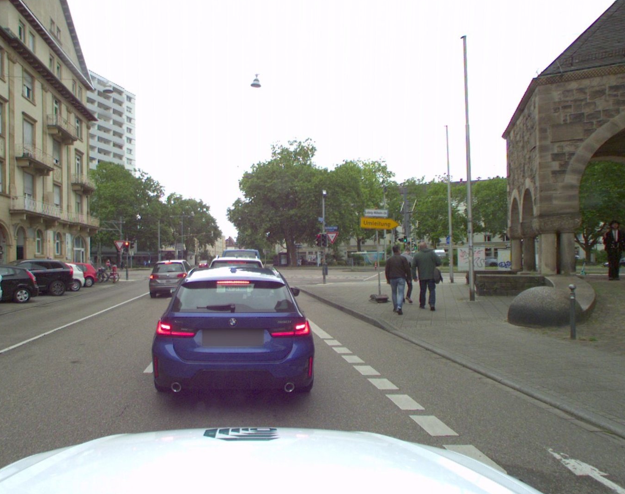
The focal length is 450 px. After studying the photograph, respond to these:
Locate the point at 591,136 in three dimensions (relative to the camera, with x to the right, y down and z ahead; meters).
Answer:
(8.00, -3.21, 15.10)

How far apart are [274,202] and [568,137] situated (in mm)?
64597

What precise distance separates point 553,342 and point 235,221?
216ft

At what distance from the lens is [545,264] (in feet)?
50.7

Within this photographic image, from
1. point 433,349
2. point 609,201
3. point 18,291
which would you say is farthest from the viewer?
point 609,201

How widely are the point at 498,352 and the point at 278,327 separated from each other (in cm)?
451

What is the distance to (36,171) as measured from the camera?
29.3 m

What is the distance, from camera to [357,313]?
41.0ft

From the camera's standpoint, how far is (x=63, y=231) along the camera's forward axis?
113 feet

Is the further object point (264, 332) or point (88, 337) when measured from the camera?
point (88, 337)

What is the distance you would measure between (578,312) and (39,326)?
11.7 meters

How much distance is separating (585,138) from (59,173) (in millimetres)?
34423

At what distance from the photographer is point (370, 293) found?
18.2 m

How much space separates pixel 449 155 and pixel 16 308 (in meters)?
20.7

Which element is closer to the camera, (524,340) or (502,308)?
(524,340)

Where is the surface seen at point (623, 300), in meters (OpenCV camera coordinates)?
(6.96, 1.24, 11.76)

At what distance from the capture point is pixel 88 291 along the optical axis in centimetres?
2200

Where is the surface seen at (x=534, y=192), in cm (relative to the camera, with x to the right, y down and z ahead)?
(706, -174, 1643)

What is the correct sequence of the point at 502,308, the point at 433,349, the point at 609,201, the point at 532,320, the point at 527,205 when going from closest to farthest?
the point at 433,349 → the point at 532,320 → the point at 502,308 → the point at 527,205 → the point at 609,201

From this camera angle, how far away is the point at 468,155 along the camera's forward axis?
47.1 feet

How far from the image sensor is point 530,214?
18.4m

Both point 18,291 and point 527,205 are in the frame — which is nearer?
point 18,291

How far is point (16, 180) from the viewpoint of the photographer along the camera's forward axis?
26548 mm
